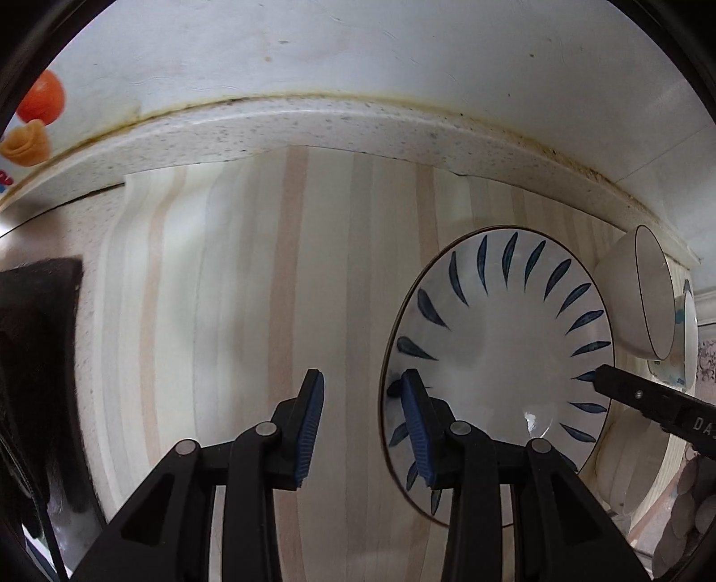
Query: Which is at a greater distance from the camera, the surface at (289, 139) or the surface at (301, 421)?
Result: The surface at (289, 139)
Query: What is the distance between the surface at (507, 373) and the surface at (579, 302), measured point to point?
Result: ~7.5 cm
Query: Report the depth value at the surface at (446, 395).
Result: ~12.6 cm
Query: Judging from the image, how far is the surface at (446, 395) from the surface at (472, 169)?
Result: ~13.9 cm
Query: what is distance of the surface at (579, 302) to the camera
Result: ~13.7 cm
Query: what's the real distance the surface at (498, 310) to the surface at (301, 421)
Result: ~11.7 cm
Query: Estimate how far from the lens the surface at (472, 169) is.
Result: ~15.0 cm
